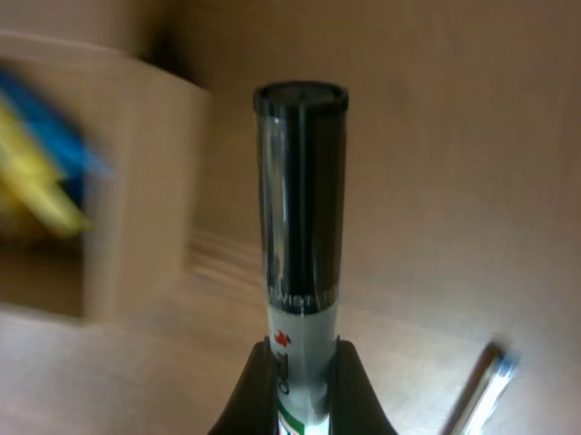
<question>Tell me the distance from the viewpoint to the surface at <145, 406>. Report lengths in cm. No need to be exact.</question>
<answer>It's roughly 33 centimetres from the lens.</answer>
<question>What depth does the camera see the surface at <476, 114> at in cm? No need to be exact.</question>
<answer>The depth is 25 centimetres.</answer>
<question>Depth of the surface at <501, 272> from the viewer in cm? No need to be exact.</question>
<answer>Roughly 27 centimetres from the viewpoint.</answer>
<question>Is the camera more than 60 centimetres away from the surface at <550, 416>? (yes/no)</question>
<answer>No</answer>
